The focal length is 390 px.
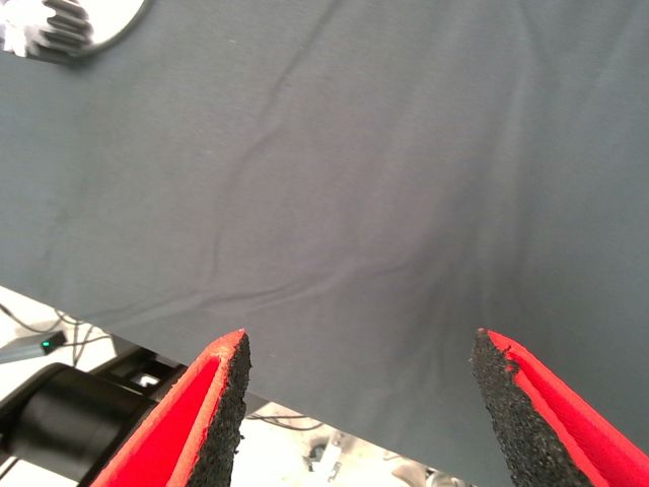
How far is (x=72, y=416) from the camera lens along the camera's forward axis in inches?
19.41

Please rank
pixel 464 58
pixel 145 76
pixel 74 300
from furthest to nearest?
1. pixel 74 300
2. pixel 145 76
3. pixel 464 58

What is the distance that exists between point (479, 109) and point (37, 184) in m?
0.29

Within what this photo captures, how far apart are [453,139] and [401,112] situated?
0.113ft

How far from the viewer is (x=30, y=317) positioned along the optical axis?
56.28 inches

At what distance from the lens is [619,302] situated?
241 millimetres

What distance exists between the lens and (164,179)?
0.828 feet

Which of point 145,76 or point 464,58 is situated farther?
point 145,76

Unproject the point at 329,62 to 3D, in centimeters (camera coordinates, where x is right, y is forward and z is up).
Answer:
(0.1, 22.2, 10.7)

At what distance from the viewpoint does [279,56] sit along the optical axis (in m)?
0.22

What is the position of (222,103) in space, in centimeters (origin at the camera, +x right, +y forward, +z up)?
(-6.3, 23.5, 8.9)

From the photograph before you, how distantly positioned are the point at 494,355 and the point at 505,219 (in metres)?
0.17

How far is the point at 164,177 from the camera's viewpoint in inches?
9.92

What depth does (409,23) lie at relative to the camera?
0.696 feet

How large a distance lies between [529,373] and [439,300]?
179 millimetres

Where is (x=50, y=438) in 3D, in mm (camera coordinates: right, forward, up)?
(-346, 482, -234)

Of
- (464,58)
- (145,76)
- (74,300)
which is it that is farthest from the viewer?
(74,300)

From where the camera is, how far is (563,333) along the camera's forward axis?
250 mm

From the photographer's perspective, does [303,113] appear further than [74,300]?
No

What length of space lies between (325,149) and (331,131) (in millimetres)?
11

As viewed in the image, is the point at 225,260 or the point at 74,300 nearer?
the point at 225,260

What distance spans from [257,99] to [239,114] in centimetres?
1.4

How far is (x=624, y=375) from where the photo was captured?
0.25m
